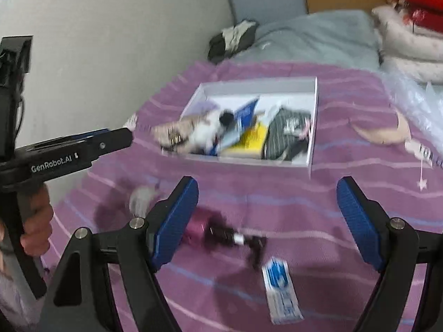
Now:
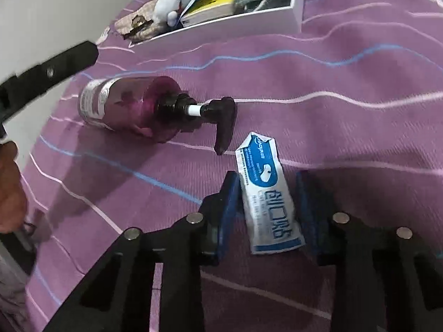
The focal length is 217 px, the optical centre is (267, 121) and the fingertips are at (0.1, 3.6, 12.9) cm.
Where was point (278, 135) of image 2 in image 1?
[290, 259]
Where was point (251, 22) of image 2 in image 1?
[275, 169]
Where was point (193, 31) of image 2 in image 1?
[228, 166]
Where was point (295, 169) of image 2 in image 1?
[299, 278]
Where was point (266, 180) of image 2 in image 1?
[281, 285]
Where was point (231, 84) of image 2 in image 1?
[260, 220]
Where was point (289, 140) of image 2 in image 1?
[296, 263]
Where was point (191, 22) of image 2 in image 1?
[225, 155]
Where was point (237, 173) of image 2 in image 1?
[263, 280]
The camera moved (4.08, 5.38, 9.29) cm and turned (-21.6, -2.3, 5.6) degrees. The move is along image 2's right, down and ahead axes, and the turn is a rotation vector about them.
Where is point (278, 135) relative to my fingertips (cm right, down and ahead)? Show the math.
Match in image 1: (290, 259)
Lens distortion: too large to triangulate
Depth ≈ 13.1 cm
Right of the camera = (x − centre x) × depth ÷ focal length = (278 − 267) × 13.1 ÷ 217 = 0.7 cm
Down from the camera = (y − centre y) × depth ÷ focal length = (135 − 121) × 13.1 ÷ 217 = 0.8 cm
Offset = (right, down, depth) − fingertips = (0.7, 0.8, 13.1) − (0.1, 3.6, 12.9) = (0.6, -2.8, 0.2) cm
If I closed now, would that point be between the fingertips? no
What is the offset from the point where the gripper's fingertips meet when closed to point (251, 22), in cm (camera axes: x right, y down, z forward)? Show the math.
Match in image 1: (275, 169)
Lens distortion: too large to triangulate
Depth ≈ 20.9 cm
Right of the camera ≈ -1.6 cm
Down from the camera ≈ -10.3 cm
Offset = (right, down, depth) − fingertips = (-1.6, -10.3, 20.9) − (0.1, 3.6, 12.9) = (-1.7, -13.9, 8.0) cm
If I closed now, would that point be between the fingertips? no
